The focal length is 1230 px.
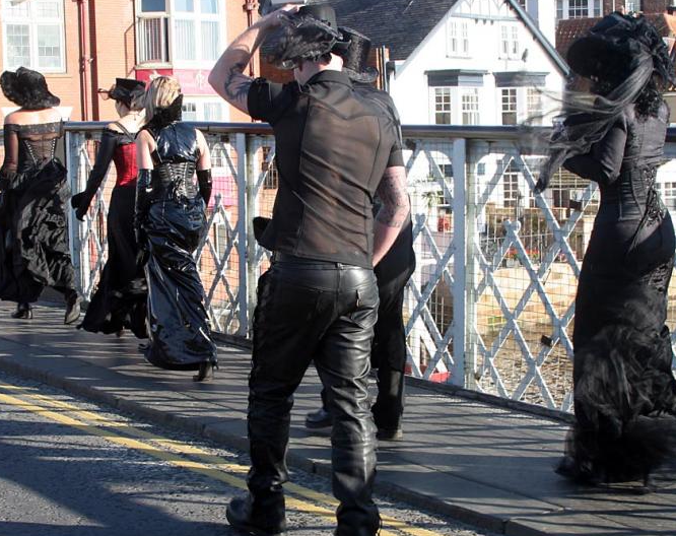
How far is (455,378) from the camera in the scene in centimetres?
763

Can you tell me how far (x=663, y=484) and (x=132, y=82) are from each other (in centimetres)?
516

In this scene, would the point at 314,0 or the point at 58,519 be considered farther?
the point at 314,0

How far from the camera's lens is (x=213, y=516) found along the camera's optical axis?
18.0 ft

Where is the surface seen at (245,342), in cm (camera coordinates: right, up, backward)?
(-70, -56, -924)

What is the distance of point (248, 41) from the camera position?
17.4ft

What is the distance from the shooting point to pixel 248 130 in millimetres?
8953

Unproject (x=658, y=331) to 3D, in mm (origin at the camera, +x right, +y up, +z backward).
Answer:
(1447, -287, -5553)

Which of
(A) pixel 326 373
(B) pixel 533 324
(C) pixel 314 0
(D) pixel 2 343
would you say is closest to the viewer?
(A) pixel 326 373

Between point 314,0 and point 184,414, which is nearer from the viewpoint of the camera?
point 184,414

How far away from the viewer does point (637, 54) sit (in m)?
5.38

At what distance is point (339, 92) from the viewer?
4842mm

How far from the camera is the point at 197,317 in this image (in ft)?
26.5

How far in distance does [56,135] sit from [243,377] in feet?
11.4

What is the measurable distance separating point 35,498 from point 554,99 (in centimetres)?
299

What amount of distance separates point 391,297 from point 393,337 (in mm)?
257

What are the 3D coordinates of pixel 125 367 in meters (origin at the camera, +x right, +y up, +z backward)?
(-1.46, -0.68, -8.45)

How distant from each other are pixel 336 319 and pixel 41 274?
614cm

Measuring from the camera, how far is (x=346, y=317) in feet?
16.0

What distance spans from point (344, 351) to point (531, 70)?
5.73ft

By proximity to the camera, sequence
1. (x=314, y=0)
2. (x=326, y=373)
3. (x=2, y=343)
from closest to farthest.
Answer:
(x=326, y=373)
(x=2, y=343)
(x=314, y=0)

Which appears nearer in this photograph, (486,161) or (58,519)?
(58,519)

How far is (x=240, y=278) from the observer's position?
933cm
